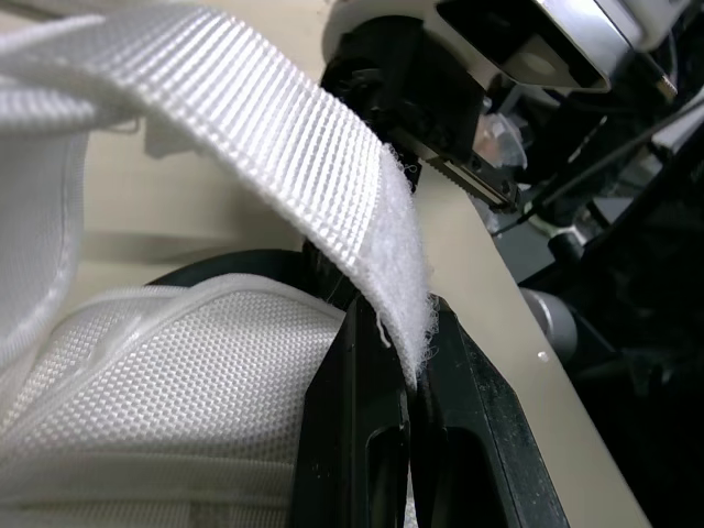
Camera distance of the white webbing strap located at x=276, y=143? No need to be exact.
2in
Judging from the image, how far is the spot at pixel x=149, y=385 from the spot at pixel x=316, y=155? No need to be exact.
2in
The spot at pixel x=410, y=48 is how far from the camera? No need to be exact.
5in
